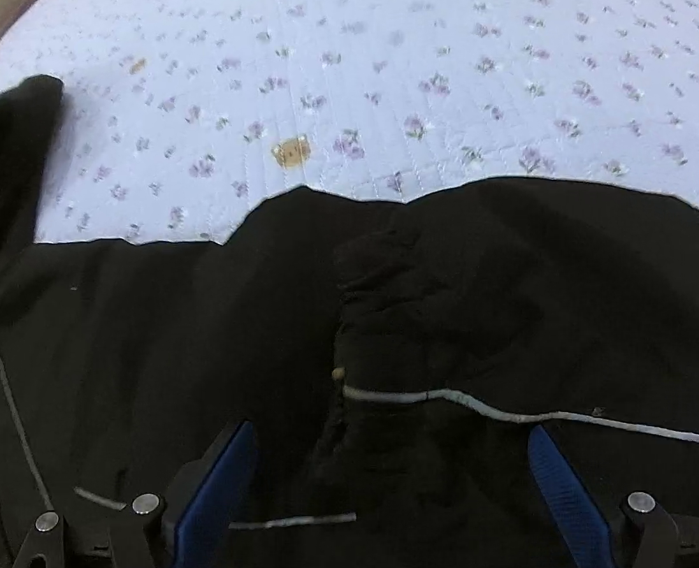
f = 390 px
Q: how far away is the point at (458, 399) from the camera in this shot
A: Around 4.9in.
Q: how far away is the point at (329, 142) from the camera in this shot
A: Around 8.1in.
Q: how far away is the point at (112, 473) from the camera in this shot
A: Around 5.9in.
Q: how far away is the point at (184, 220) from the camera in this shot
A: Around 8.3in.
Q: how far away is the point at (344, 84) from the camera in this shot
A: Around 8.5in.
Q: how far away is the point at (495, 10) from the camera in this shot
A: Around 8.5in.
